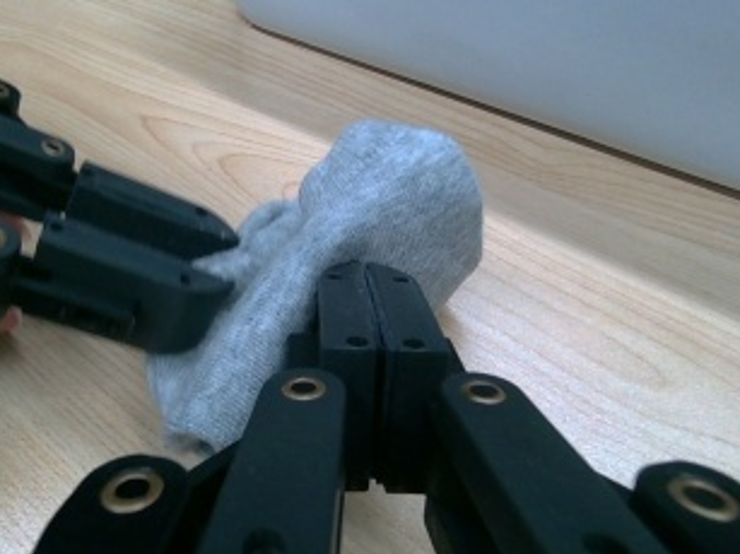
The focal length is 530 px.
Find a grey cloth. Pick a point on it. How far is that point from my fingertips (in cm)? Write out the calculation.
Where the fingertips would meet: pixel (361, 319), depth ≈ 11.2 cm
Grey cloth: pixel (386, 210), depth ≈ 9.2 cm
Ahead = object depth - fingertip depth = 9.2 - 11.2 = -2.0 cm
Right of the fingertips ≈ 0.3 cm
Down from the fingertips ≈ -2.0 cm
Total distance = √(ahead² + right² + down²) = √((-2.0)² + 0.3² + (-2.0)²) = 2.8 cm
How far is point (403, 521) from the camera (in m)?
0.117
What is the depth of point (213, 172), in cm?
19.0
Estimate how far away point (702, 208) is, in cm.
15.8
